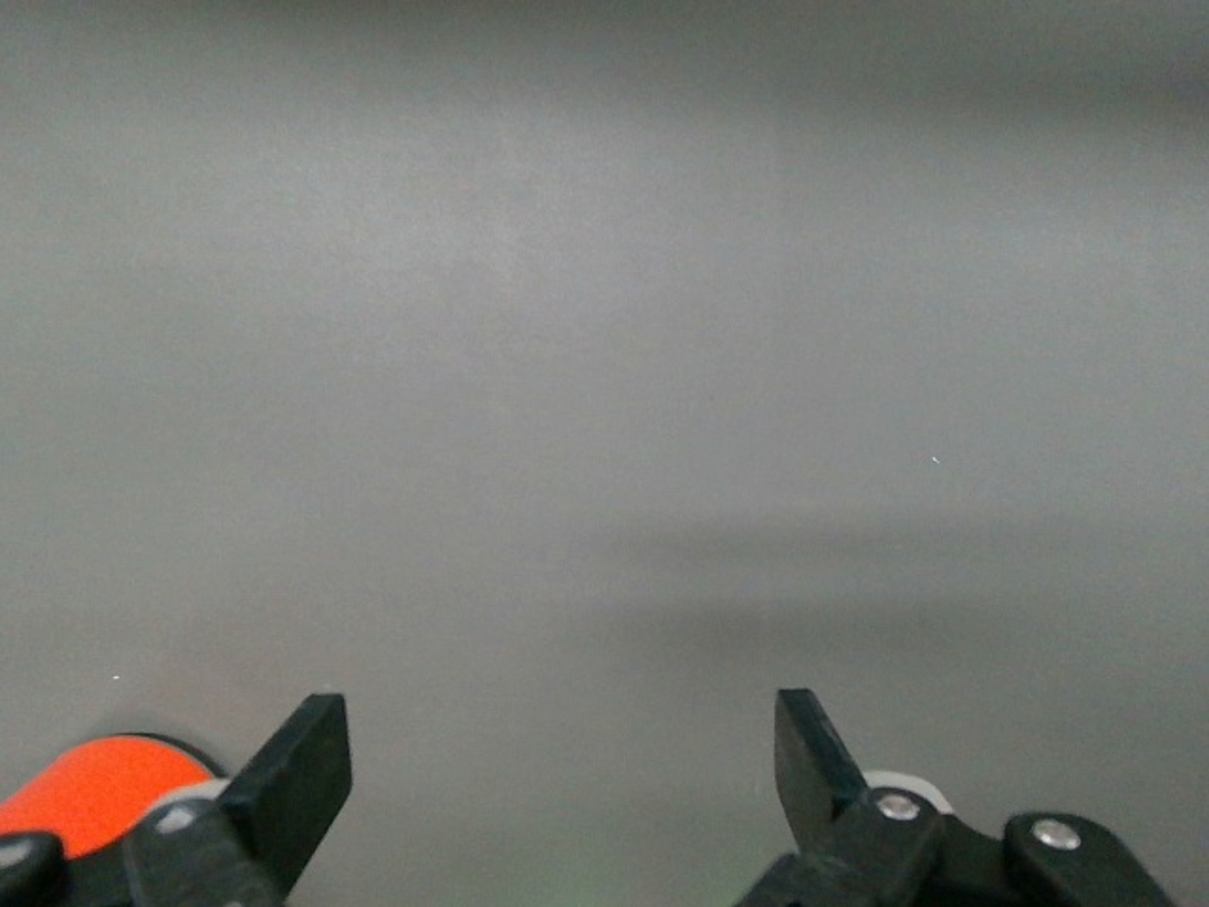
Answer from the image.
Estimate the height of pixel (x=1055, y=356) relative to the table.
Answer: It's 0.0 centimetres up.
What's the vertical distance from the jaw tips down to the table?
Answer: The tips are 44.0 centimetres up.
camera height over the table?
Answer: The camera is at 59.2 centimetres.
